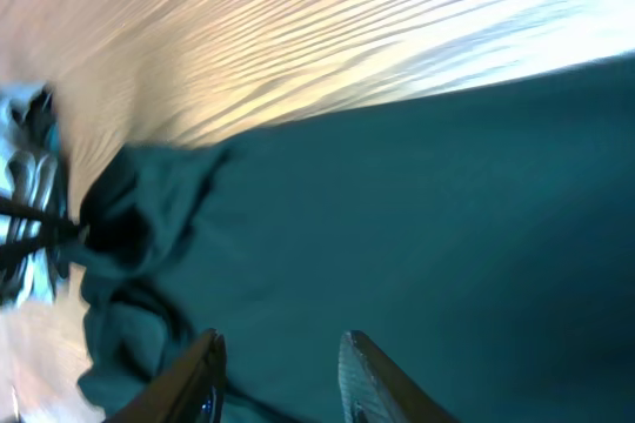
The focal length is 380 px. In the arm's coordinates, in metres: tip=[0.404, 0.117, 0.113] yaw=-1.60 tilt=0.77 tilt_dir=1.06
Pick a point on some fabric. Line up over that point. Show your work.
Fabric: pixel (438, 222)
Going straight down, the gripper lands at: (443, 263)
Error right in the image ≈ -0.004 m
Error up in the image ≈ 0.020 m
Image right, in the arm's axes = (cos(yaw), sin(yaw)) = (cos(-1.60), sin(-1.60)) = (-0.029, -1.000)
Image up, in the arm's axes = (-sin(yaw), cos(yaw)) = (1.000, -0.029)
Move = error right × image right + error up × image up = -0.004 × (-0.029, -1.000) + 0.020 × (1.000, -0.029) = (0.020, 0.003) m
New position = tip + move = (0.404, 0.117) + (0.020, 0.003) = (0.424, 0.120) m
Length of the move = √(0.020² + 0.003²) = 0.02022 m
Lined up to begin with (within 0.02 m)? 0.02022 ≥ 0.02, so no
